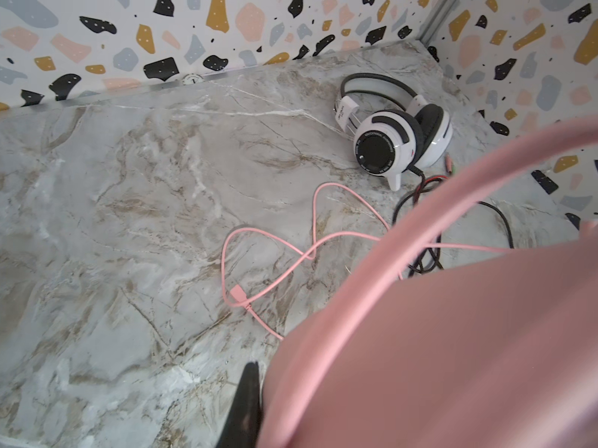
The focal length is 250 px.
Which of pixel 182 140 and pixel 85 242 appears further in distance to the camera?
pixel 182 140

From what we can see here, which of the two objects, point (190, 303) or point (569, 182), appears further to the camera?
point (569, 182)

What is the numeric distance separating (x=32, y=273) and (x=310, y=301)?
0.346m

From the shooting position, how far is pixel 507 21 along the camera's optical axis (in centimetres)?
60.7

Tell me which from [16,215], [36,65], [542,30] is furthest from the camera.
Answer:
[542,30]

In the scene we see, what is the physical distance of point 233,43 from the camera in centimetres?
47.1

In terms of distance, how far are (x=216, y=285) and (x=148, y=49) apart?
0.378 m

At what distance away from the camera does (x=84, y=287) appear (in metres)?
0.275

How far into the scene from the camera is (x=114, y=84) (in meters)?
0.408

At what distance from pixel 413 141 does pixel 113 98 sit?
47.4 cm

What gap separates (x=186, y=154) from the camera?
38.4 cm

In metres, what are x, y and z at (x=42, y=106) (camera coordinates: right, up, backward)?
(-0.402, 0.172, -0.360)

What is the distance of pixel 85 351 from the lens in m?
0.252

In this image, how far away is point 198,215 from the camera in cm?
35.0

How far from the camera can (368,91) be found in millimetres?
552

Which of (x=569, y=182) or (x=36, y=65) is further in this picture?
(x=569, y=182)

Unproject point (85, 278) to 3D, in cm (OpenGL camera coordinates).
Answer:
(-26.2, -6.3, -27.9)

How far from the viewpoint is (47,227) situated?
28.8 centimetres

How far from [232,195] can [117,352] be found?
0.237m

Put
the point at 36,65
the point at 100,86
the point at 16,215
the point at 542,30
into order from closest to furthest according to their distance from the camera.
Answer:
the point at 16,215
the point at 36,65
the point at 100,86
the point at 542,30

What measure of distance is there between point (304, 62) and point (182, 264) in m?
0.459

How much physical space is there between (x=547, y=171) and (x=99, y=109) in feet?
2.936

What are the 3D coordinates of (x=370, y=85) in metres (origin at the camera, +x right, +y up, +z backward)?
(0.142, 0.262, -0.545)
